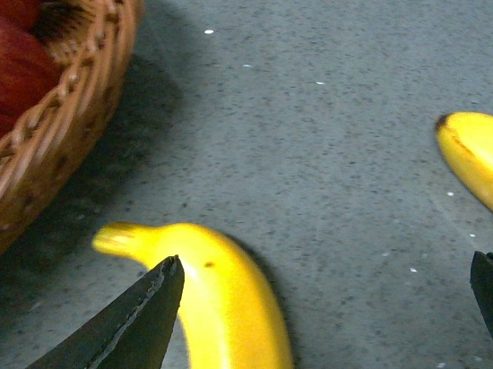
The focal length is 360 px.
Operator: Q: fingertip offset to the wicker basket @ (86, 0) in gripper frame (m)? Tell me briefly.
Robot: Should be 0.138 meters left, 0.058 meters up and 0.181 meters forward.
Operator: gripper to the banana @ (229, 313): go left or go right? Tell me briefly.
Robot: Easy: left.
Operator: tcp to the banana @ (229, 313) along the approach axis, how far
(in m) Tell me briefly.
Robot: About 0.019 meters along the axis.
